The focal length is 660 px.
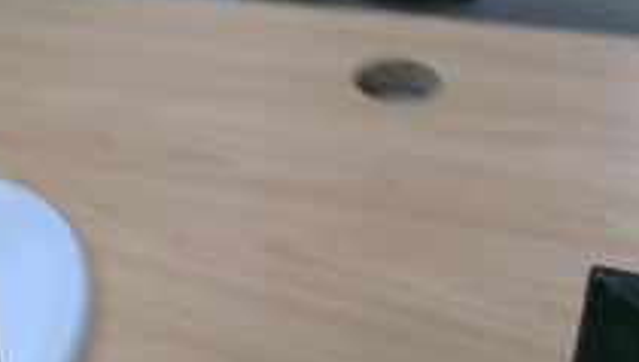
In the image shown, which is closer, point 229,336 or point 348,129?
point 229,336

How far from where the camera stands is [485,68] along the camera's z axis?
41.5 centimetres

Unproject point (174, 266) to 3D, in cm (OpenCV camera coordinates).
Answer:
(-6.3, 3.7, 28.1)

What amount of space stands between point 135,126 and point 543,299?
227 millimetres

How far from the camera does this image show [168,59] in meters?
0.427

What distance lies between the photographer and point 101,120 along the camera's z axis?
0.371m

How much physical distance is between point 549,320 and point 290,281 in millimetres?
101

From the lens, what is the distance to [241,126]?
1.203ft

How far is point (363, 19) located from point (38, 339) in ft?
1.037

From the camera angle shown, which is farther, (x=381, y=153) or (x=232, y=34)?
(x=232, y=34)

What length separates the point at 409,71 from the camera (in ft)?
1.362

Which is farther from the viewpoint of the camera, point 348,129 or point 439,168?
point 348,129

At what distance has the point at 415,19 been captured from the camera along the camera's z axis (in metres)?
0.466

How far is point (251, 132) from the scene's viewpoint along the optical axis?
36.2 cm

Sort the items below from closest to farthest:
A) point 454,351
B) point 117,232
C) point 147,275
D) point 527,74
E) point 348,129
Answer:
1. point 454,351
2. point 147,275
3. point 117,232
4. point 348,129
5. point 527,74

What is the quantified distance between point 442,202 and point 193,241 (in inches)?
4.59

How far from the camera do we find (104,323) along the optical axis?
0.834ft

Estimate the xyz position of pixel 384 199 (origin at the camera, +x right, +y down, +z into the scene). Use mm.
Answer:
(30, 9, 319)

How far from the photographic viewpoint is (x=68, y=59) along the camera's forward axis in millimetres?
429

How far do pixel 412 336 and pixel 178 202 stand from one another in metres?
0.130

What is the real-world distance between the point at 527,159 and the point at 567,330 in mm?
107

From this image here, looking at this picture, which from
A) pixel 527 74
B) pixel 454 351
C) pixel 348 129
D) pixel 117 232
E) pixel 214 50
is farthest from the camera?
pixel 214 50

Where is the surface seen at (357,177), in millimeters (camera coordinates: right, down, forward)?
(18, -1, 331)
